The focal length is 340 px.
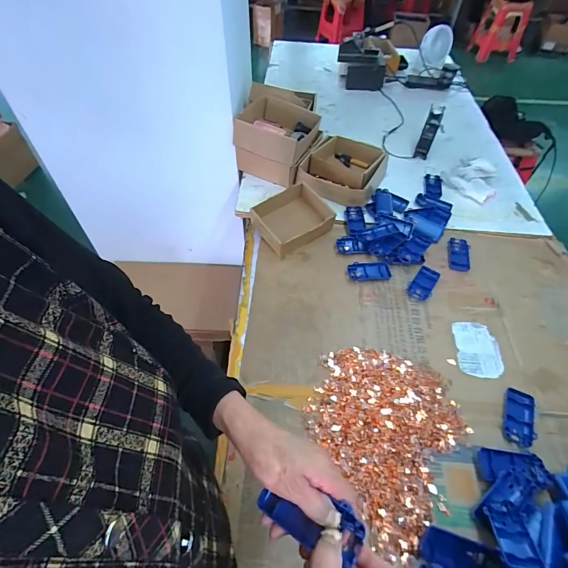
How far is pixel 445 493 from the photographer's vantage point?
1.699ft

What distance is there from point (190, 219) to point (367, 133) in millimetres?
656

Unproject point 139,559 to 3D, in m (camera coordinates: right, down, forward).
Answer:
(-0.090, 0.171, 0.214)

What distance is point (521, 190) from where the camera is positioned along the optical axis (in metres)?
0.968

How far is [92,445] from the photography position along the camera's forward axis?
0.687 feet

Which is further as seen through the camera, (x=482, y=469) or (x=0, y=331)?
(x=482, y=469)

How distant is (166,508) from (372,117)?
1267mm

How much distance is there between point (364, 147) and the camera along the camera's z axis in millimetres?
968

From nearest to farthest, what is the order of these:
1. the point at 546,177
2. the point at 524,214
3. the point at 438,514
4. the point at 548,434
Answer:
the point at 438,514
the point at 548,434
the point at 524,214
the point at 546,177

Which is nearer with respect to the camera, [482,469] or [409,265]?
[482,469]

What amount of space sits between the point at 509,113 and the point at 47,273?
6.161ft

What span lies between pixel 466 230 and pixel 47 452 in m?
0.935

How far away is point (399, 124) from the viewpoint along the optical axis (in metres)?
1.160

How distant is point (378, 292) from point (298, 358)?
0.234 meters

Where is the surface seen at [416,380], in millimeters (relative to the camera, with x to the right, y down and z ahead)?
(238, 174, 618)

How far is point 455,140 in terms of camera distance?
1153 mm

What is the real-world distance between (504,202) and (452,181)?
15.2cm

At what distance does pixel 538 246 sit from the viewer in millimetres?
835

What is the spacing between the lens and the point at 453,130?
3.804ft

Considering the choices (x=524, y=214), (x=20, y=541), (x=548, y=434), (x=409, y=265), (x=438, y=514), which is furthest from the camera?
(x=524, y=214)

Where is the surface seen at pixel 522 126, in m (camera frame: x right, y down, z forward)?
(1.036, -0.683, 1.498)

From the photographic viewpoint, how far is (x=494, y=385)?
2.034ft

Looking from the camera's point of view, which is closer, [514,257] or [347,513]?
[347,513]
